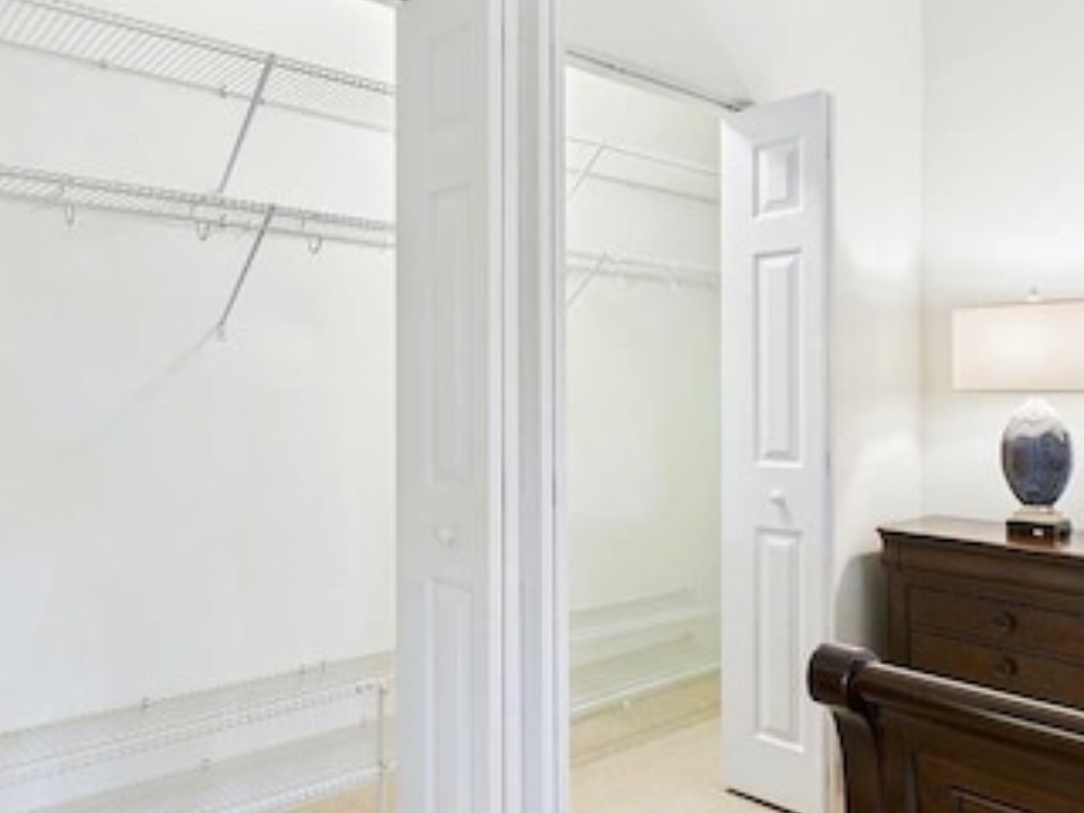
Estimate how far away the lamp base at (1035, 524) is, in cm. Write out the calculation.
Edge pixels: (1006, 525), (1073, 527)
Actual size ≈ 19.3 cm
Apparent size = sqrt((1073 - 1006)^2 + (527 - 525)^2) = 67 px
Focal length ≈ 960 px
Distance from the camera = focal length * actual size / apparent size = 960 * 19.3 / 67 = 276.5 cm
